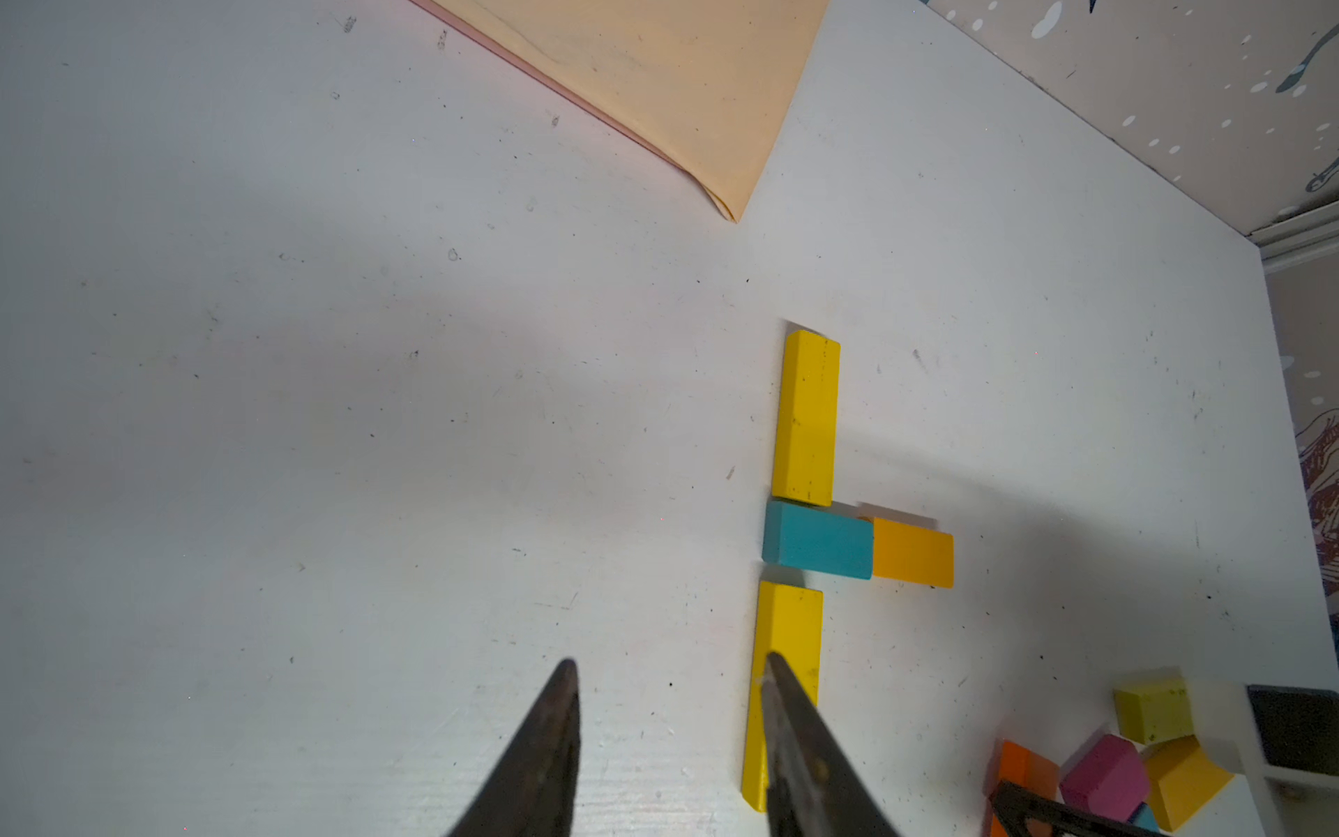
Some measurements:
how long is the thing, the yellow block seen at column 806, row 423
It comes to about 0.090 m.
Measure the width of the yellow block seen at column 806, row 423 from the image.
That'd be about 0.033 m.
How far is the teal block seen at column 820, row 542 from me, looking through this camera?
It's roughly 0.244 m from the lens.
